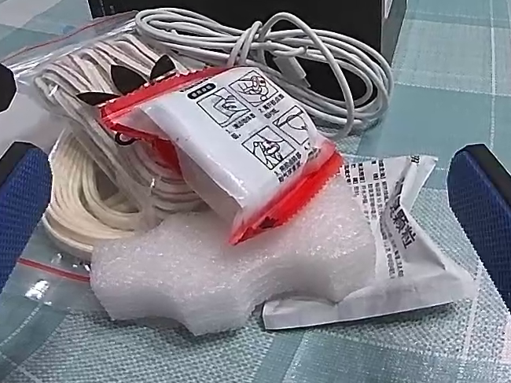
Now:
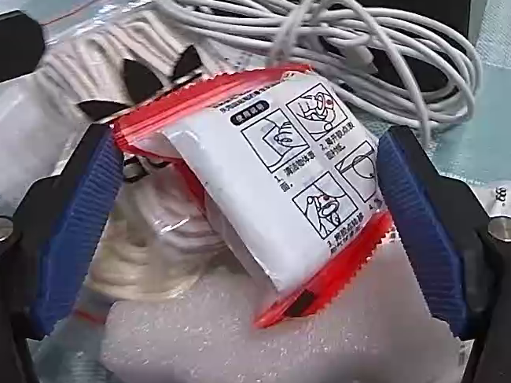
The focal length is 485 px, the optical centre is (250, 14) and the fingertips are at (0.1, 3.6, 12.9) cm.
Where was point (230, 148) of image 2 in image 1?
[192, 115]
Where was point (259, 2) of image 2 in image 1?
[214, 30]
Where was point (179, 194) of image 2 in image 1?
[152, 161]
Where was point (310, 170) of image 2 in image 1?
[252, 125]
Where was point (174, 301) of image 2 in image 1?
[148, 235]
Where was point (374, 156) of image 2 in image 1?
[306, 121]
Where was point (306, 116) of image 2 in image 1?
[245, 92]
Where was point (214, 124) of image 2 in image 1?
[178, 101]
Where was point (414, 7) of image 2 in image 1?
[338, 31]
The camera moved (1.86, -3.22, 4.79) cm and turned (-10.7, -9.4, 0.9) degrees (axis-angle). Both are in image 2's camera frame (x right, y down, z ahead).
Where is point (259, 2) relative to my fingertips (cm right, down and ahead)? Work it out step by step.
Match in image 1: (214, 30)
Lens distortion: small
Corrected for the turn = (214, 30) rotated by (10.7, 9.4, -0.9) degrees = (294, -61)
Disparity in y = -61 - 2 = -63 px
Pixels from centre = -61 - 14 = -75 px
Depth = (focal length × move down - pixels from centre × move ahead) / disparity = (485 × (-3.22) - (-75) × 4.79) / (-63) = (-1561.7 - (-359.25)) / (-63) = -1202.45 / (-63) = 19.1 cm
Right of the camera = (x - centre x) × depth / focal length = (259 - 250) × 19.1 / 485 = 0.4 cm
Down from the camera = (y - centre y) × depth / focal length = (2 - 14) × 19.1 / 485 = -0.5 cm
From the fingertips = (right, down, depth) - fingertips = (0.4, -0.5, 19.1) - (0.1, 3.6, 12.9) = (0.3, -4.1, 6.2) cm
Between the fingers? no
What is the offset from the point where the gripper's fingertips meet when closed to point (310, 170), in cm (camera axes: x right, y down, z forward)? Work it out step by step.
Match in image 1: (252, 125)
Lens distortion: small
Corrected for the turn = (252, 125) rotated by (10.7, 9.4, -0.9) degrees = (333, 33)
Disparity in y = 33 - 170 = -137 px
Pixels from centre = 33 - 14 = 19 px
Depth = (focal length × move down - pixels from centre × move ahead) / disparity = (485 × (-3.22) - 19 × 4.79) / (-137) = (-1561.7 - 91.01) / (-137) = -1652.71 / (-137) = 12.1 cm
Right of the camera = (x - centre x) × depth / focal length = (310 - 250) × 12.1 / 485 = 1.5 cm
Down from the camera = (y - centre y) × depth / focal length = (170 - 14) × 12.1 / 485 = 3.9 cm
From the fingertips = (right, down, depth) - fingertips = (1.5, 3.9, 12.1) - (0.1, 3.6, 12.9) = (1.4, 0.3, -0.8) cm
Between the fingers? yes
